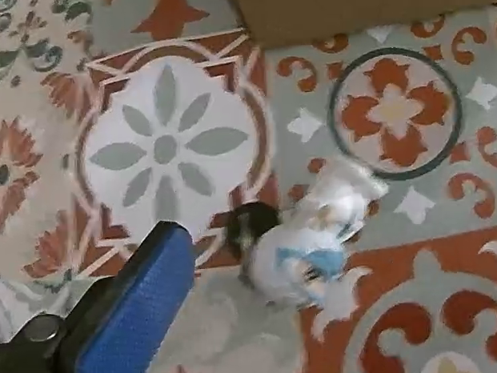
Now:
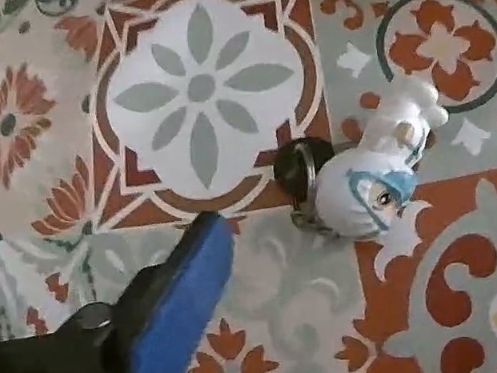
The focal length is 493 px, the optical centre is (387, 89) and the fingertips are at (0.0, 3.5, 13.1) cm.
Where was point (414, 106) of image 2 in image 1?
[345, 185]
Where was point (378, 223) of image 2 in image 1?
[306, 296]
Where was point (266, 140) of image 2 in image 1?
[221, 202]
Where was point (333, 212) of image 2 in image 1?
[266, 284]
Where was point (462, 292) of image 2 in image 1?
[395, 357]
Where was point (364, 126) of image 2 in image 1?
[301, 199]
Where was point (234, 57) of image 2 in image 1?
[195, 119]
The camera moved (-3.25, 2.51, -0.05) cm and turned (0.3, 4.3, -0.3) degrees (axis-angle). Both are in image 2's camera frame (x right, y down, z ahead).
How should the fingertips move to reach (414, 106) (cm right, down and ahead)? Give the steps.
Match in image 1: (345, 185)
Lens distortion: small
Corrected for the turn = (345, 185) rotated by (-0.3, -4.3, 0.3) degrees = (307, 188)
Disparity in x = 307 − 414 = -107 px
Pixels from centre = 307 − 387 = -80 px
Depth = (focal length × move right − pixels from centre × move ahead) ÷ disparity = (493 × (-3.25) − (-80) × (-0.05)) ÷ (-107) = (-1602.25 − 4) ÷ (-107) = -1606.25 ÷ (-107) = 15.0 cm
Right of the camera = (x − centre x) × depth ÷ focal length = (414 − 387) × 15.0 ÷ 493 = 0.8 cm
Down from the camera = (y − centre y) × depth ÷ focal length = (106 − 89) × 15.0 ÷ 493 = 0.5 cm
Offset = (right, down, depth) − fingertips = (0.8, 0.5, 15.0) − (0.0, 3.5, 13.1) = (0.8, -3.0, 1.9) cm
Between the fingers? no
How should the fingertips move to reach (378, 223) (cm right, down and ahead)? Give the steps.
Match in image 1: (306, 296)
Lens distortion: large, but it mostly cancels out here
Corrected for the turn = (306, 296) rotated by (-0.3, -4.3, 0.3) degrees = (266, 302)
Disparity in x = 266 − 378 = -112 px
Pixels from centre = 266 − 387 = -121 px
Depth = (focal length × move right − pixels from centre × move ahead) ÷ disparity = (493 × (-3.25) − (-121) × (-0.05)) ÷ (-112) = (-1602.25 − 6.05) ÷ (-112) = -1608.3 ÷ (-112) = 14.4 cm
Right of the camera = (x − centre x) × depth ÷ focal length = (378 − 387) × 14.4 ÷ 493 = -0.3 cm
Down from the camera = (y − centre y) × depth ÷ focal length = (223 − 89) × 14.4 ÷ 493 = 3.9 cm
Offset = (right, down, depth) − fingertips = (-0.3, 3.9, 14.4) − (0.0, 3.5, 13.1) = (-0.3, 0.4, 1.3) cm
Between the fingers? maybe
